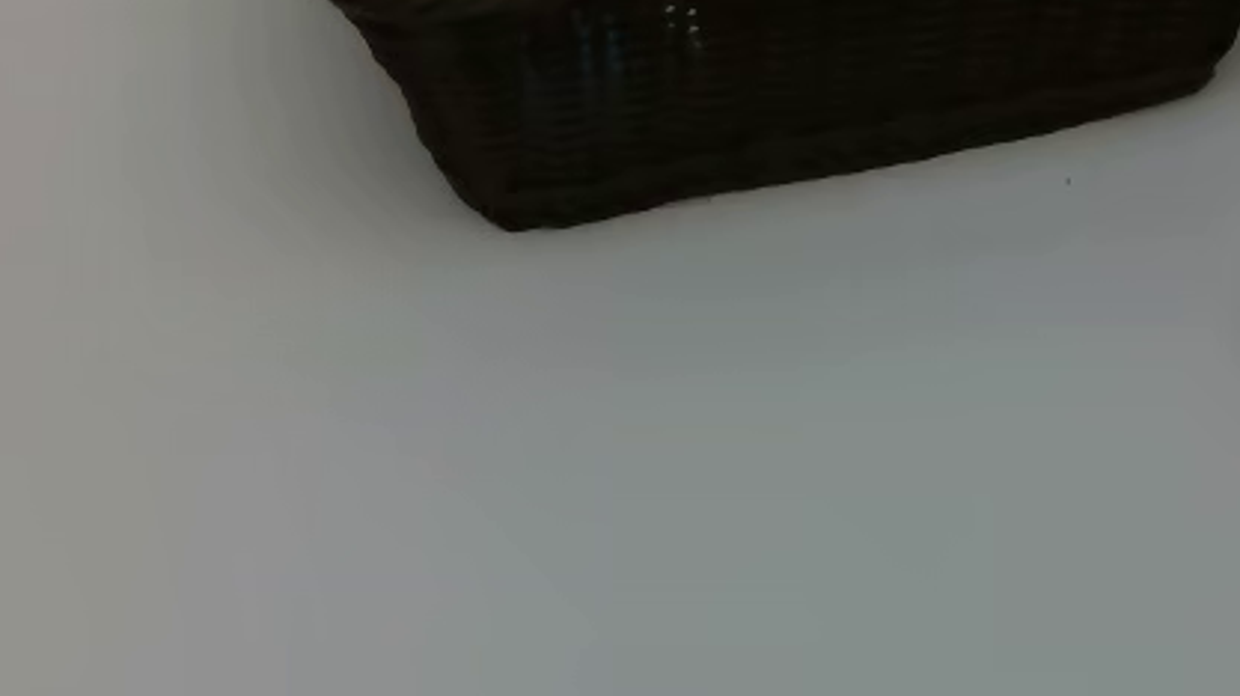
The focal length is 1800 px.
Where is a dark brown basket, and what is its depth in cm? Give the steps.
Location: (804, 63)
Edge pixels: (376, 58), (1220, 58)
Size in pixels = 1220 - 376 = 844 px
Actual size ≈ 24.5 cm
Distance from the camera = focal length · actual size / size in pixels = 1800 · 24.5 / 844 = 52.3 cm
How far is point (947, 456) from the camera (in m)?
0.476
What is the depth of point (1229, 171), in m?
0.549
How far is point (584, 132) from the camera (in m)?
0.488
